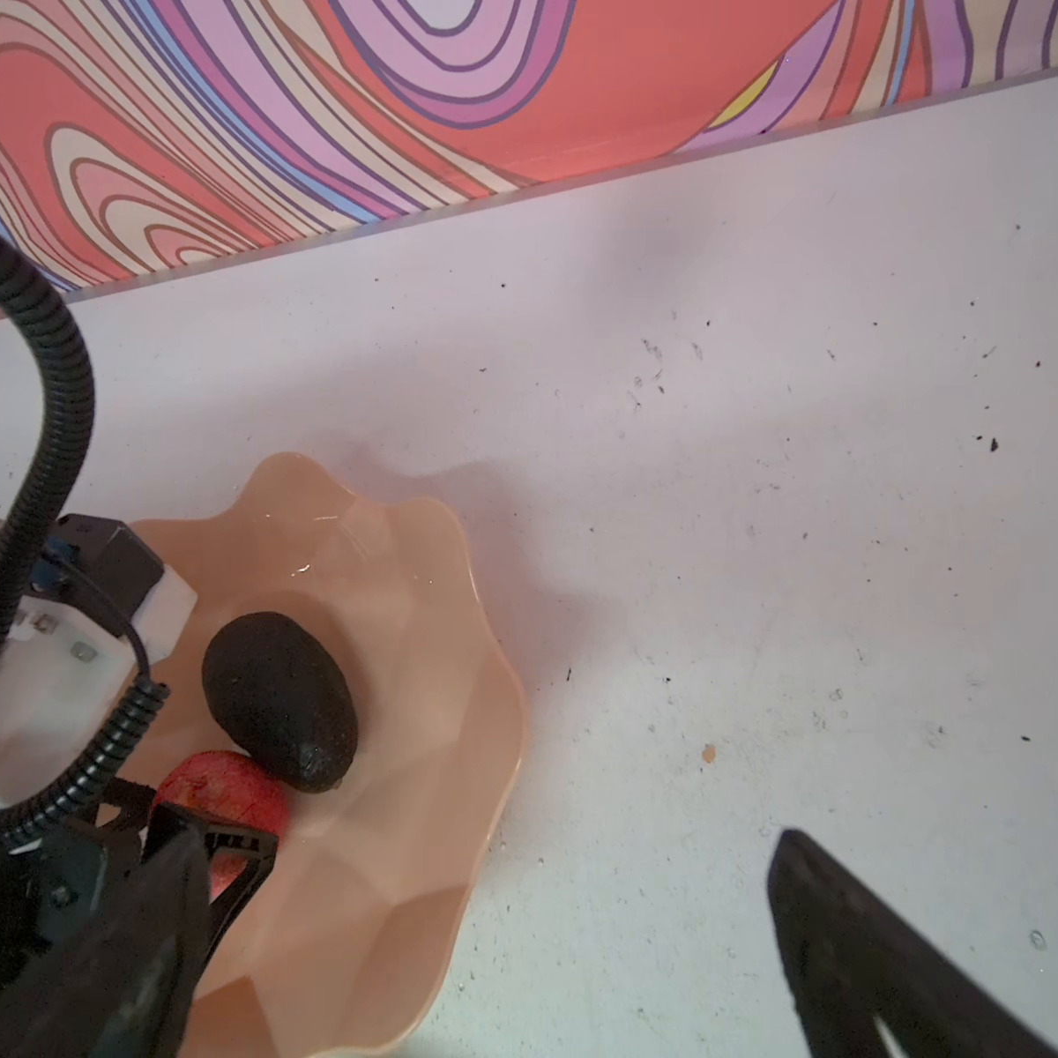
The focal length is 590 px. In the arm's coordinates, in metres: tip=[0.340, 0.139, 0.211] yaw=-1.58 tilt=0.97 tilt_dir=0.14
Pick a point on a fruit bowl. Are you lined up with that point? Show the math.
Fruit bowl: at (328, 967)
Where the gripper would land if it went straight down: (573, 860)
Offset right in the picture ≈ -0.100 m
Offset up in the picture ≈ -0.035 m
Picture right, in the arm's axes = (cos(yaw), sin(yaw)) = (cos(-1.58), sin(-1.58)) = (-0.009, -1.000)
Picture up, in the arm's axes = (-sin(yaw), cos(yaw)) = (1.000, -0.009)
Move = offset right × picture right + offset up × picture up = -0.100 × (-0.009, -1.000) + (-0.035) × (1.000, -0.009) = (-0.034, 0.100) m
Goal = tip + move = (0.340, 0.139) + (-0.034, 0.100) = (0.306, 0.239) m
Distance to move = √((-0.034)² + 0.100²) = 0.106 m
Lined up (within 0.02 m)? 0.106 ≥ 0.02, so no
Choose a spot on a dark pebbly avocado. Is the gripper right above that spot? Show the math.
Dark pebbly avocado: at (275, 685)
Where the gripper would land if it went straight down: (573, 860)
Offset right in the picture ≈ -0.128 m
Offset up in the picture ≈ 0.069 m
Picture right, in the arm's axes = (cos(yaw), sin(yaw)) = (cos(-1.58), sin(-1.58)) = (-0.009, -1.000)
Picture up, in the arm's axes = (-sin(yaw), cos(yaw)) = (1.000, -0.009)
Move = offset right × picture right + offset up × picture up = -0.128 × (-0.009, -1.000) + 0.069 × (1.000, -0.009) = (0.070, 0.127) m
Goal = tip + move = (0.340, 0.139) + (0.070, 0.127) = (0.410, 0.266) m
Distance to move = √(0.070² + 0.127²) = 0.145 m
Lined up (within 0.02 m)? 0.145 ≥ 0.02, so no
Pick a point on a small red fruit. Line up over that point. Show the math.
Small red fruit: at (216, 784)
Where the gripper would land if it went straight down: (573, 860)
Offset right in the picture ≈ -0.152 m
Offset up in the picture ≈ 0.030 m
Picture right, in the arm's axes = (cos(yaw), sin(yaw)) = (cos(-1.58), sin(-1.58)) = (-0.009, -1.000)
Picture up, in the arm's axes = (-sin(yaw), cos(yaw)) = (1.000, -0.009)
Move = offset right × picture right + offset up × picture up = -0.152 × (-0.009, -1.000) + 0.030 × (1.000, -0.009) = (0.031, 0.152) m
Goal = tip + move = (0.340, 0.139) + (0.031, 0.152) = (0.371, 0.291) m
Distance to move = √(0.031² + 0.152²) = 0.155 m
Lined up already (within 0.02 m)? 0.155 ≥ 0.02, so no
